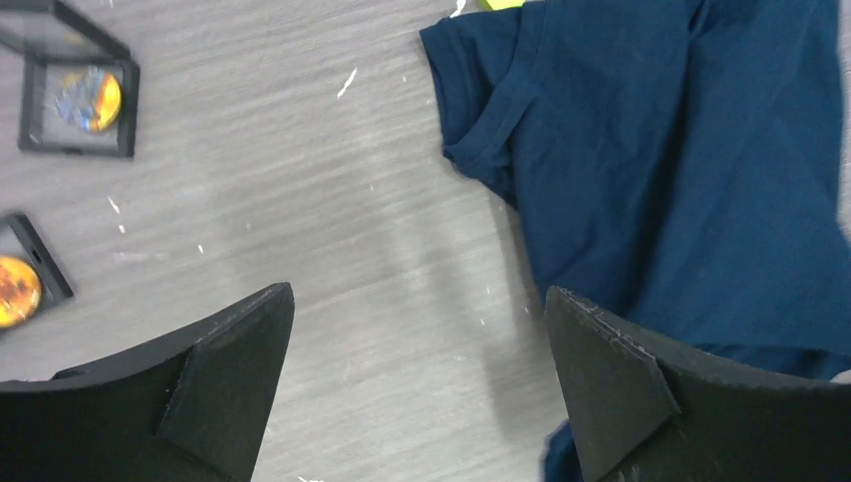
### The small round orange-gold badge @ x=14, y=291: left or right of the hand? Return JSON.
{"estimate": "left"}

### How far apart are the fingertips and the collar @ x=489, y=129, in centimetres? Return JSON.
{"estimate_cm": 20.3}

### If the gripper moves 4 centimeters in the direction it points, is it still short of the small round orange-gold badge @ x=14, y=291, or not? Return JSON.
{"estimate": true}

